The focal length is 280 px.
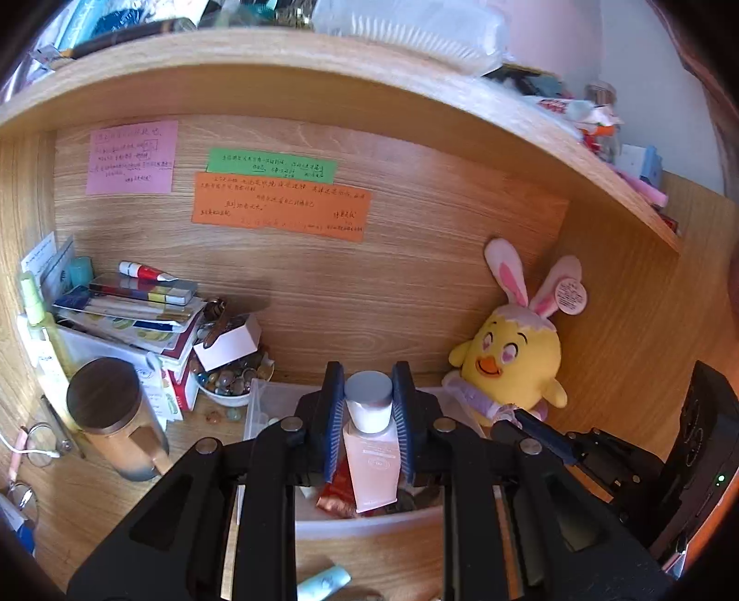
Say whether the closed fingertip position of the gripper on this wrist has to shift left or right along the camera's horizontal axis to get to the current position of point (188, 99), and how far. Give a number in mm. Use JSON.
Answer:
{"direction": "left", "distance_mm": 120}

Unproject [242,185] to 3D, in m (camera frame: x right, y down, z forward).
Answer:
(-0.142, -0.126, 0.277)

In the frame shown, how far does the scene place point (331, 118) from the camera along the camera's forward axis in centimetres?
21.1

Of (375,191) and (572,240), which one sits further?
(572,240)

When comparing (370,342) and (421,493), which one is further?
(370,342)

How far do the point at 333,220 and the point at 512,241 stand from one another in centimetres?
26.6

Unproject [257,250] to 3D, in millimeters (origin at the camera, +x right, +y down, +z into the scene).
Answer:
(-135, -58, 321)

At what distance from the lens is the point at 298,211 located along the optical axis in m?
0.31

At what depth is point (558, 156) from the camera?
100mm

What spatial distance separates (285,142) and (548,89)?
25.4cm

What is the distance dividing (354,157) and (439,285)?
0.695ft

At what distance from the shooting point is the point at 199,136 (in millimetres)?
233

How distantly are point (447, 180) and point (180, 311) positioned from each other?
34.6 cm

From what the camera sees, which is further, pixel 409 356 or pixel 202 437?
pixel 409 356

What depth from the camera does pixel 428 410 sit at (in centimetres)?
8.7

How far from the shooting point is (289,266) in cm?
34.0

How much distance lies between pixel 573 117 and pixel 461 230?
0.886ft

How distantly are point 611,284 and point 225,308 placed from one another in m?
0.50

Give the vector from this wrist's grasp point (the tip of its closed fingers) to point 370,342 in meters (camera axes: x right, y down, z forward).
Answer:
(0.001, 0.032, 0.293)

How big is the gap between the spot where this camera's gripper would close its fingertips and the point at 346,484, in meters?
0.20

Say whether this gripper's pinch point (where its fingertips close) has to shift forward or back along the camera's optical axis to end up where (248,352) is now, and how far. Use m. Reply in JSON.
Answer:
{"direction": "forward", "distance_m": 0.167}

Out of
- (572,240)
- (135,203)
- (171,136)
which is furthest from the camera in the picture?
(572,240)

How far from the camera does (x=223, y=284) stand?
0.33m

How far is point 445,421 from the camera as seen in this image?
7.9cm

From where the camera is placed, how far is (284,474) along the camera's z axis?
58mm

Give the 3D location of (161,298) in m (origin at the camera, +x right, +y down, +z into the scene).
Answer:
(-0.240, 0.000, 0.264)

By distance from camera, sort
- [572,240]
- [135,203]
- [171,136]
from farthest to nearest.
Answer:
[572,240] → [135,203] → [171,136]
